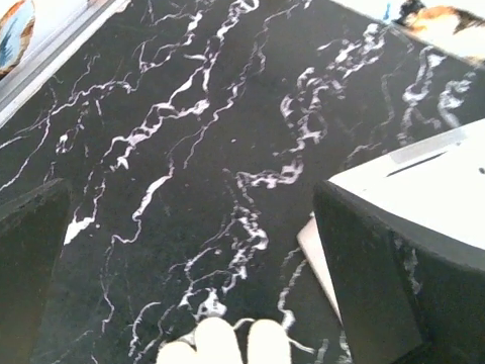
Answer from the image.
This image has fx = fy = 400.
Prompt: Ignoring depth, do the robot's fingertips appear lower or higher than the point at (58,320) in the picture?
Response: higher

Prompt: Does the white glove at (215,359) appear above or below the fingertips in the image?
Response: below

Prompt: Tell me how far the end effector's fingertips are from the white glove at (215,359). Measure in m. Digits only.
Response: 0.18

